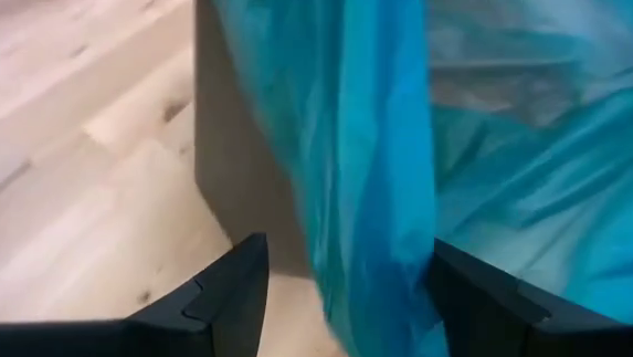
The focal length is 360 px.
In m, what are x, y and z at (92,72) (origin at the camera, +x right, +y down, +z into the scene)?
(-0.210, -0.099, 0.333)

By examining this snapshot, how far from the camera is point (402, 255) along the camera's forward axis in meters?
0.092

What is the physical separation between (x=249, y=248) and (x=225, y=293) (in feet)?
0.082

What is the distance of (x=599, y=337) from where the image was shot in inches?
1.78

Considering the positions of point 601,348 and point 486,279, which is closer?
point 601,348

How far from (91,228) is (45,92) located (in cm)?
12.8

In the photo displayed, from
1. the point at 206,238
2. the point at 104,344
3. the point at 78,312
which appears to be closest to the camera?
the point at 104,344

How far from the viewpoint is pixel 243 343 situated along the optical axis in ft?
0.249

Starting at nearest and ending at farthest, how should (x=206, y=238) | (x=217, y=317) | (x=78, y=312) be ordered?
(x=217, y=317) < (x=78, y=312) < (x=206, y=238)

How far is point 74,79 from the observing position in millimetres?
324

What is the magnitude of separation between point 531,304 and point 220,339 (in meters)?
0.056

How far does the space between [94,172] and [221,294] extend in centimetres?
29.8

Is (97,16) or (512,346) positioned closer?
(512,346)

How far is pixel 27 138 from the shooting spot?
0.292 m

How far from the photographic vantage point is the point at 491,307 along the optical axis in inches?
2.62

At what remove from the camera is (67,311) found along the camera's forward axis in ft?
0.874

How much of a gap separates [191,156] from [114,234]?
3.92 inches

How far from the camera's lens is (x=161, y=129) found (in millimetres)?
345

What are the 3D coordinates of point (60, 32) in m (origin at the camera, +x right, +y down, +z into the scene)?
(-0.239, -0.136, 0.332)

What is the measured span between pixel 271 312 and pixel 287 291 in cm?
2.6

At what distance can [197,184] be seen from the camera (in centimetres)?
33.6

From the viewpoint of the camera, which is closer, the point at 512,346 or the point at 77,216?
the point at 512,346

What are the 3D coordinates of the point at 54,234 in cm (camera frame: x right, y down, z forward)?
(-20.8, 4.5, 27.8)
